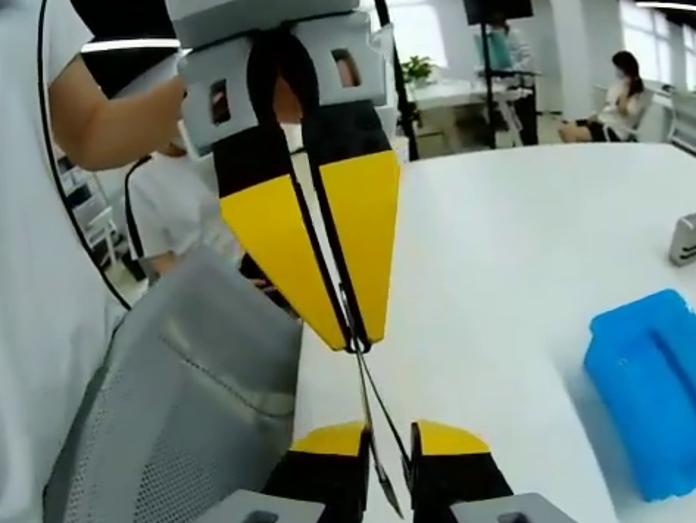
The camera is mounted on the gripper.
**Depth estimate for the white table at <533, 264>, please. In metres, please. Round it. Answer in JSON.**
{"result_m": 0.33}

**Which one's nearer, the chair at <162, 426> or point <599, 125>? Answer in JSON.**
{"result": "chair at <162, 426>"}

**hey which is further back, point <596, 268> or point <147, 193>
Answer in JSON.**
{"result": "point <147, 193>"}

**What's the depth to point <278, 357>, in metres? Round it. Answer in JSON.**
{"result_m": 0.34}

